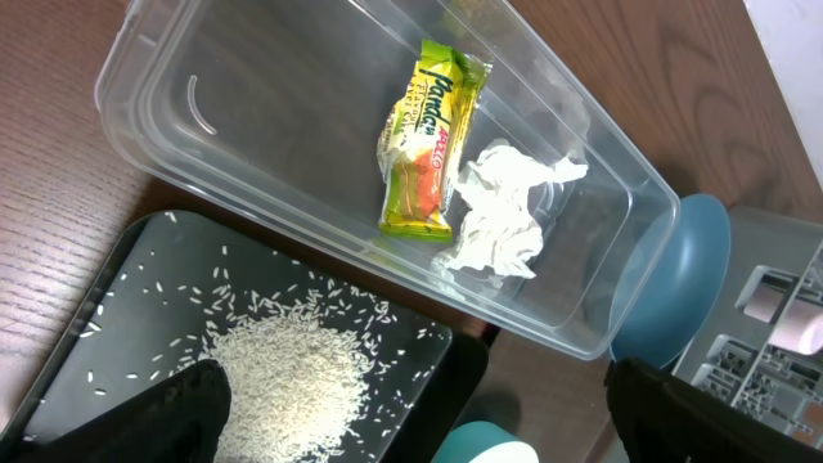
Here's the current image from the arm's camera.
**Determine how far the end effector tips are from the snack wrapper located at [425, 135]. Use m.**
Around 0.179 m, I'd say.

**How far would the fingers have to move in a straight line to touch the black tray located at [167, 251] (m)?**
Close to 0.201 m.

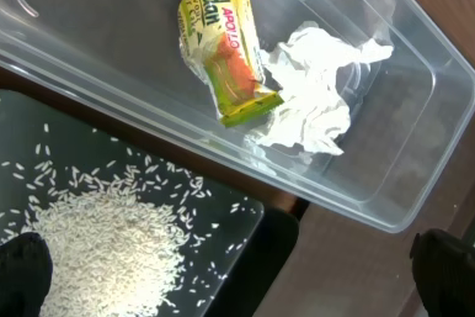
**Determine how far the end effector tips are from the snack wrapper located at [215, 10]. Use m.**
Around 0.190 m, I'd say.

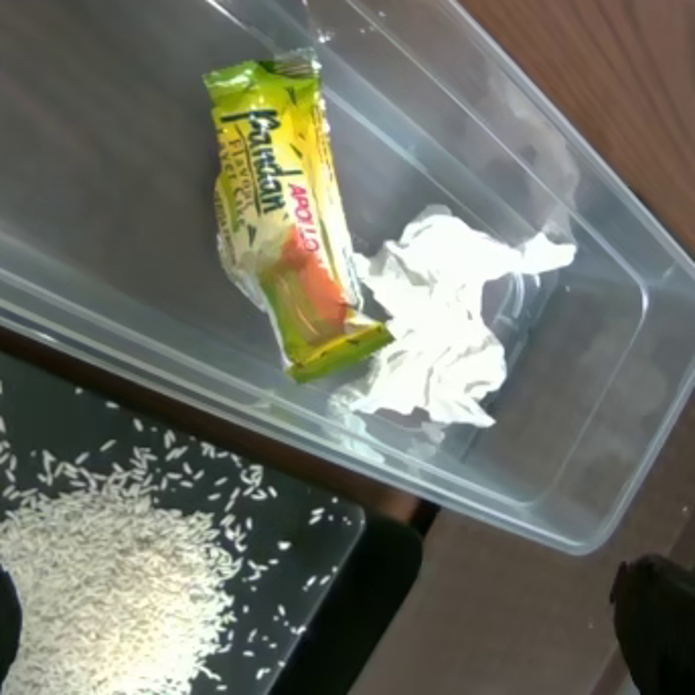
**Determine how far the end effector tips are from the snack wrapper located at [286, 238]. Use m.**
Around 0.191 m, I'd say.

